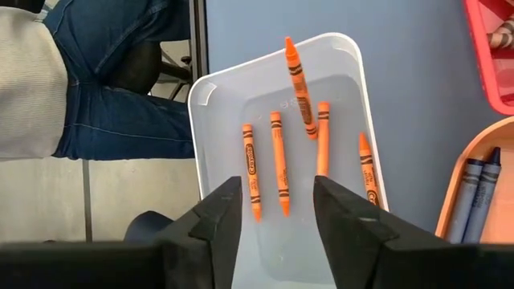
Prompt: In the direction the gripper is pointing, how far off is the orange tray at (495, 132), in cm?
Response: 3.0 cm more.

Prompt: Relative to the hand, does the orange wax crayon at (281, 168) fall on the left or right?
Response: Pretty sure it's right.

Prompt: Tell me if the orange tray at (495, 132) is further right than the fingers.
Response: yes

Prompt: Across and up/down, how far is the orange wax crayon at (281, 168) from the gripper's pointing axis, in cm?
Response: Shift 1.2 cm right and 4.5 cm down.

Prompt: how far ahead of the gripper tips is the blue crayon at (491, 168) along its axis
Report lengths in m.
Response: Close to 0.053 m.

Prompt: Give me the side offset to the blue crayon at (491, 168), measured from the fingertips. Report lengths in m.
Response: About 0.139 m right, I think.

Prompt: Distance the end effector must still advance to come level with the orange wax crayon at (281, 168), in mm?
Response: Something like 111 mm.

